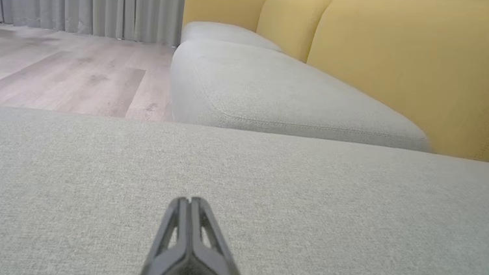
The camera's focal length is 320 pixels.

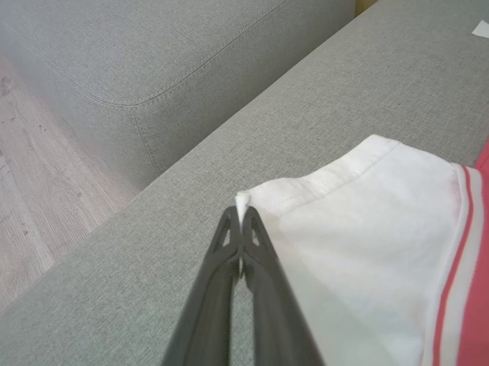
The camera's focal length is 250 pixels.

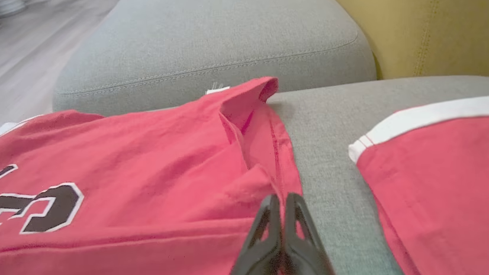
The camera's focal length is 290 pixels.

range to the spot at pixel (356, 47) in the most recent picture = 47.5 centimetres
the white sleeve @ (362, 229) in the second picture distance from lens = 15.1 centimetres
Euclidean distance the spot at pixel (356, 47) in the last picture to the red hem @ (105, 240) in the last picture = 45.5 centimetres
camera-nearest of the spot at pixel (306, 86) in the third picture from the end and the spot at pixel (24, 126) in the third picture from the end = the spot at pixel (24, 126) in the third picture from the end
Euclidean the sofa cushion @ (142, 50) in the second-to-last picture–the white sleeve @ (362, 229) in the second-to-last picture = 34.0 centimetres
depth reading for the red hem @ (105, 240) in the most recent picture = 15.3 centimetres
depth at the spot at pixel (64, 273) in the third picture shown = 14.2 centimetres
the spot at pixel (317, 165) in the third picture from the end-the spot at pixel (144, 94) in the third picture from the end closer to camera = the spot at pixel (317, 165) in the third picture from the end
